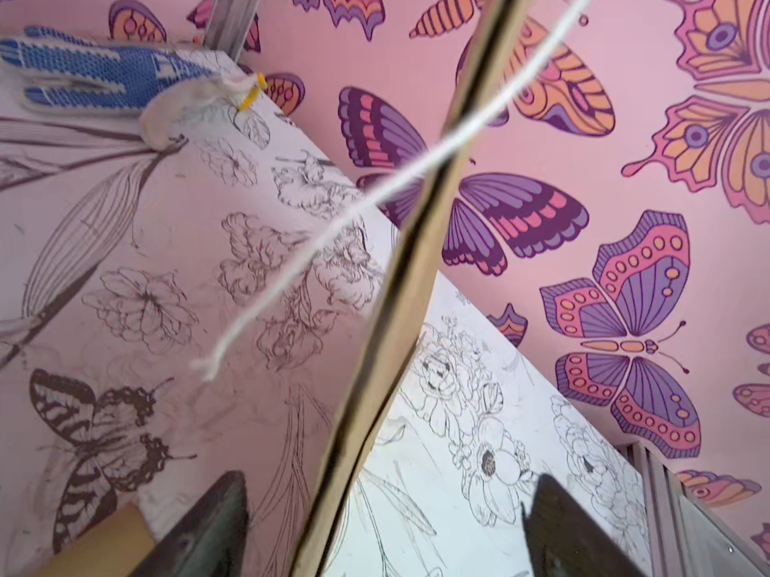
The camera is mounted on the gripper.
(1) Based on the wrist camera, what up or down move of the end effector aligns it with the blue glove, in inches?
Solution: 2.6 inches up
(2) Estimate how far the blue glove sits to the left or right of the gripper tips. I need it in inches.
Solution: 9.8 inches to the left
(3) how far ahead of the gripper tips is the blue glove along its axis
I need it in inches.
Solution: approx. 11.8 inches
